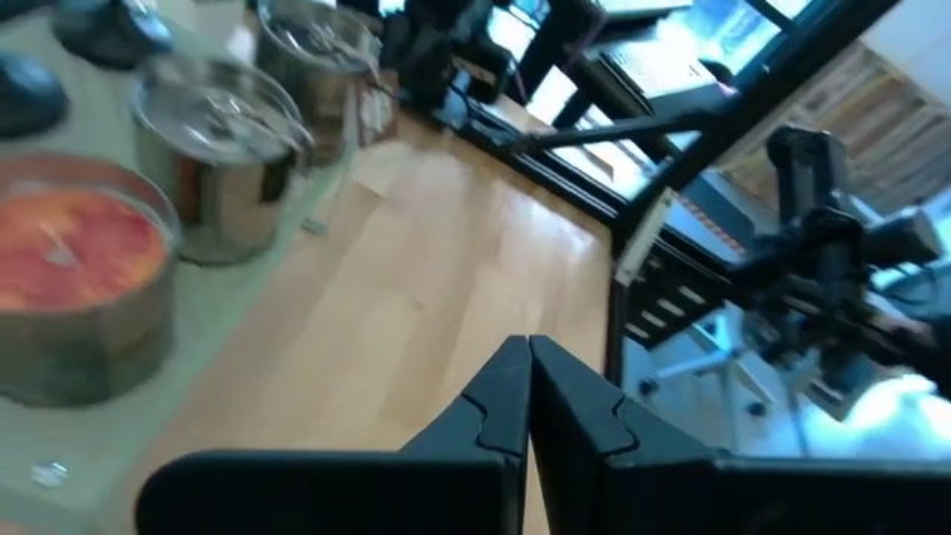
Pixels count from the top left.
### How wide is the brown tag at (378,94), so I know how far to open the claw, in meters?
About 0.030 m.

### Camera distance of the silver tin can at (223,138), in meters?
About 0.234 m.

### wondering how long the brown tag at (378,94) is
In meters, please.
About 0.043 m.

